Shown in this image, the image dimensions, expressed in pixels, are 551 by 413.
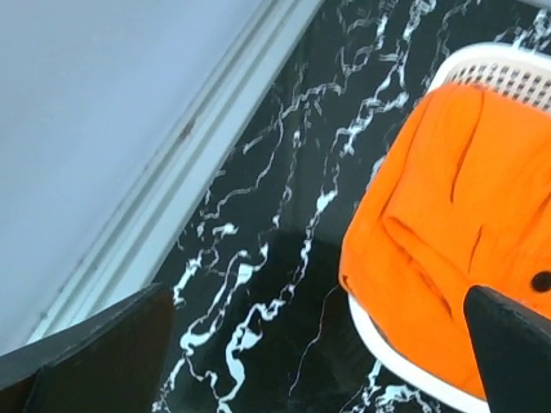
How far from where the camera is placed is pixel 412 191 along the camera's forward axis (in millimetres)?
389

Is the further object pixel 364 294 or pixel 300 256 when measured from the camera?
pixel 300 256

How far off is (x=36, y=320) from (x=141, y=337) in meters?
0.42

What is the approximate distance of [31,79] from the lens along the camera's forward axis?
37.9 cm

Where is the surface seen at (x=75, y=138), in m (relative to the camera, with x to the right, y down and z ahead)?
(-0.169, -0.057, 0.450)

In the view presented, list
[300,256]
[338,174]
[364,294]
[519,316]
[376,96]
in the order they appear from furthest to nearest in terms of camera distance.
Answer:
[376,96] → [338,174] → [300,256] → [364,294] → [519,316]

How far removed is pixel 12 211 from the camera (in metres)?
0.41

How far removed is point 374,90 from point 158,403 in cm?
39.7

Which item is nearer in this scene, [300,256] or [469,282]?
[469,282]

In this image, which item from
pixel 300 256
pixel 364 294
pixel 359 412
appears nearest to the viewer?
pixel 364 294

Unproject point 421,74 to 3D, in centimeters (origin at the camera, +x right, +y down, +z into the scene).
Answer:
(17.4, -15.7, 59.0)

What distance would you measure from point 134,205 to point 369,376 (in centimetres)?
28.8

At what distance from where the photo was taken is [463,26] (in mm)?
630

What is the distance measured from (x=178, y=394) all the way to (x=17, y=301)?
167mm

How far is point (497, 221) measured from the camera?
44.0cm

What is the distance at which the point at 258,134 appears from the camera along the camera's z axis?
1.795 feet

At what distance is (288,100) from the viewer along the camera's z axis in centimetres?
57.1

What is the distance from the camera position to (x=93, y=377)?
3.82 inches

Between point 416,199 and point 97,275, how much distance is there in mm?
307

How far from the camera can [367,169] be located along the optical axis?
52.6 cm

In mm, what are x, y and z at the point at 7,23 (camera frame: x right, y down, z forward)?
(-170, -116, 344)

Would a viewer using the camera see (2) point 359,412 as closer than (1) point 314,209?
Yes
